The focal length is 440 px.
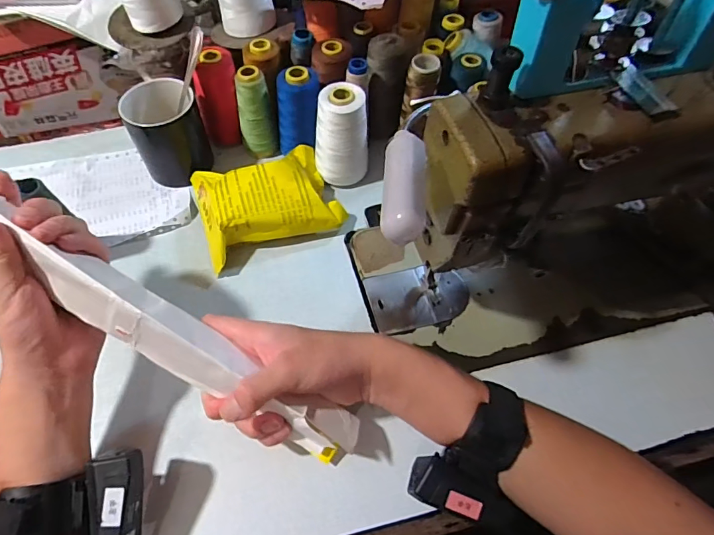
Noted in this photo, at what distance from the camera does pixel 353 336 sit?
33.1 centimetres

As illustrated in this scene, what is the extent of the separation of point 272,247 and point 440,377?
0.23m

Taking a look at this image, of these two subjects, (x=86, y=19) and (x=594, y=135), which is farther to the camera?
(x=86, y=19)

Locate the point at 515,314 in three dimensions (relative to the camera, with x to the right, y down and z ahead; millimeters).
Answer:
(152, 45, 451)

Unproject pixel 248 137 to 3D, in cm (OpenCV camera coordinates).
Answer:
(-13.7, -16.2, 53.1)

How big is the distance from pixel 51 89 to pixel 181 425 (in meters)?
0.75

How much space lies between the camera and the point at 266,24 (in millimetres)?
541

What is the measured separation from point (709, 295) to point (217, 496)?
0.47m

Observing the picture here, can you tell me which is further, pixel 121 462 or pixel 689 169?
pixel 689 169

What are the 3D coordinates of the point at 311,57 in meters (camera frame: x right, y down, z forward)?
(-0.057, -0.250, 0.512)

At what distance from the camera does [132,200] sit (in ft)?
1.65

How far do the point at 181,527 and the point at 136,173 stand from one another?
39.6 centimetres

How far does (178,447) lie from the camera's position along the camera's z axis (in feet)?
1.18

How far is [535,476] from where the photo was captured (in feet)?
1.05

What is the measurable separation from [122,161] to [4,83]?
0.45 metres

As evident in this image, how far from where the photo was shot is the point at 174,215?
0.48m

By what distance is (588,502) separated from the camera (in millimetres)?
309

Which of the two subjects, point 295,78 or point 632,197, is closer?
point 632,197

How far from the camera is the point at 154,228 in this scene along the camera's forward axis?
1.562 feet

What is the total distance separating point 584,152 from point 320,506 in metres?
0.31

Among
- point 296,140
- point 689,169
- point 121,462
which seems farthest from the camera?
point 296,140

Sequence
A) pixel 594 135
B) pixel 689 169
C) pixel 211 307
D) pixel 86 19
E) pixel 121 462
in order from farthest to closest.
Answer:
pixel 86 19 > pixel 211 307 > pixel 689 169 > pixel 121 462 > pixel 594 135

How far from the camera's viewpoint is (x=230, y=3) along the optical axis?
516 mm
